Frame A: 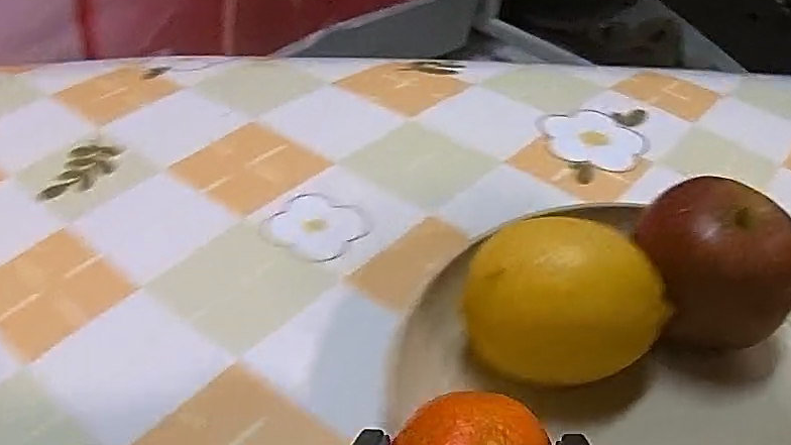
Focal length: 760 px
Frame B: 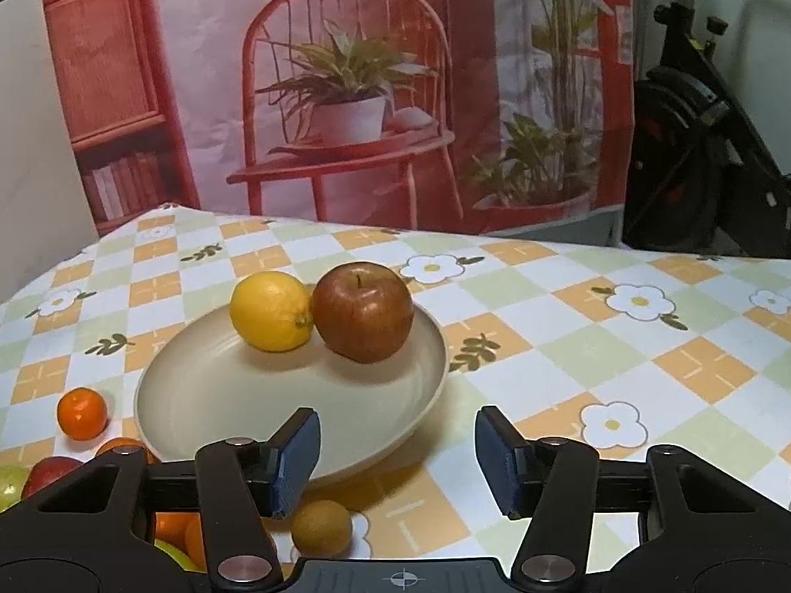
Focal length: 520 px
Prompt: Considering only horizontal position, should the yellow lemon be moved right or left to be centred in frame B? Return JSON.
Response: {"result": "right"}

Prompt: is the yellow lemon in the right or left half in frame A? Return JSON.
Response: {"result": "right"}

